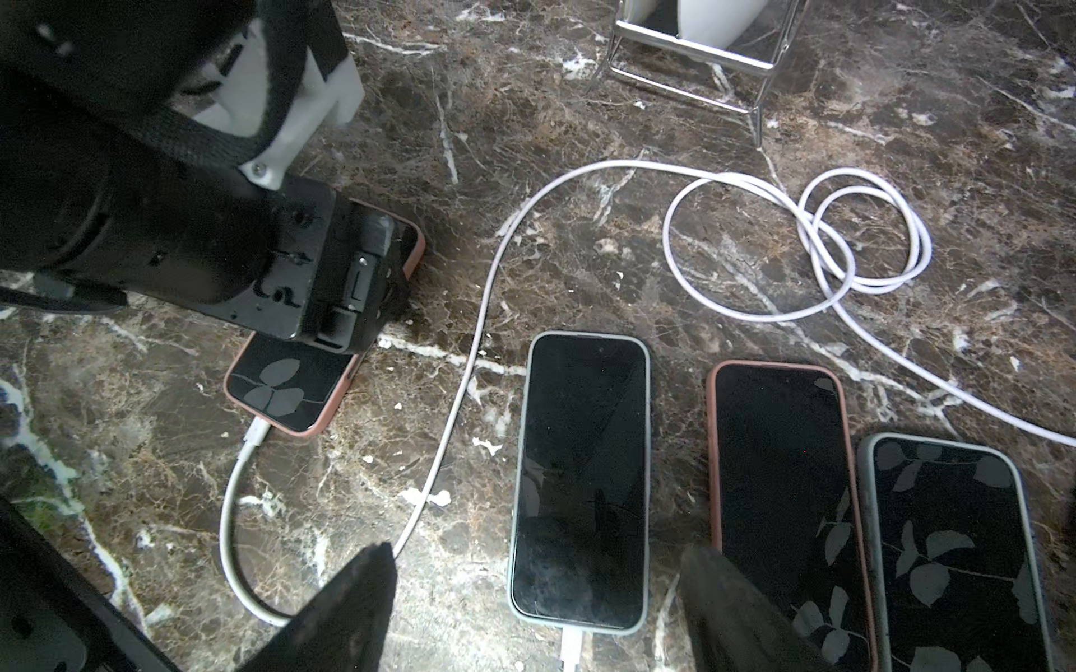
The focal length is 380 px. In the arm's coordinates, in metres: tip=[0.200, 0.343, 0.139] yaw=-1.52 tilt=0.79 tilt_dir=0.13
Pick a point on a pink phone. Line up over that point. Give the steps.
Pink phone: at (286, 379)
Where the gripper would land: (551, 517)
Gap right in the image ~ -0.164 m
Gap up in the image ~ 0.071 m
Image right, in the arm's axes = (cos(yaw), sin(yaw)) = (cos(-1.52), sin(-1.52)) = (0.051, -0.999)
Image up, in the arm's axes = (-sin(yaw), cos(yaw)) = (0.999, 0.051)
Move = gap right * image right + gap up * image up = -0.164 * (0.051, -0.999) + 0.071 * (0.999, 0.051) = (0.063, 0.167) m
Goal = tip + move = (0.200, 0.343) + (0.063, 0.167) = (0.263, 0.510) m
Length of the move = sqrt(0.063**2 + 0.167**2) = 0.178 m
Lined up before moving (within 0.02 m)? 0.178 >= 0.02, so no
